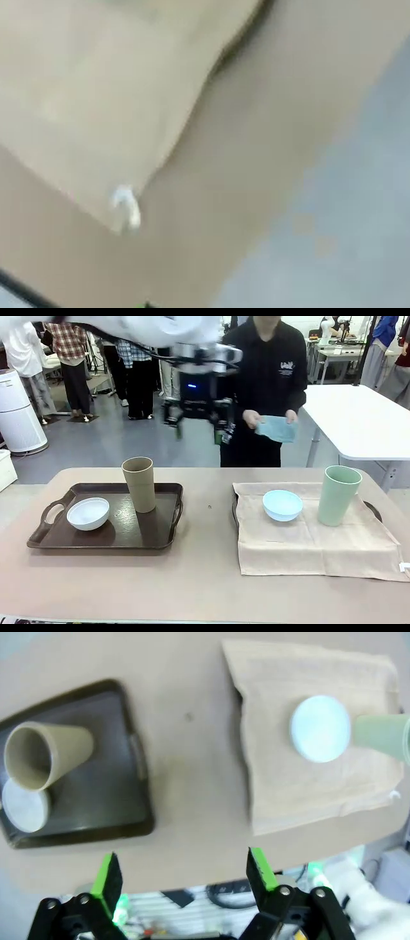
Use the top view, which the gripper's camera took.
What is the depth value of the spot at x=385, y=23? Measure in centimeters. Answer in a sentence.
The estimated depth of the spot at x=385, y=23 from the camera is 39.7 cm.
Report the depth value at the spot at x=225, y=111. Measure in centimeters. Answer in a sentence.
Along the camera's viewing axis, the spot at x=225, y=111 is 41.7 cm out.
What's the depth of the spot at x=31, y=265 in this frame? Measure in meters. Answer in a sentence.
Measured from the camera, the spot at x=31, y=265 is 0.454 m away.
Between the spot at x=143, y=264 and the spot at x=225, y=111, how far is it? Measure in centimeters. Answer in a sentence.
The straight-line distance between the spot at x=225, y=111 and the spot at x=143, y=264 is 15.2 cm.
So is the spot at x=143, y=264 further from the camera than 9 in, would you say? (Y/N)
Y
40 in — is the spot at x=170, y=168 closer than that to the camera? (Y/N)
Y
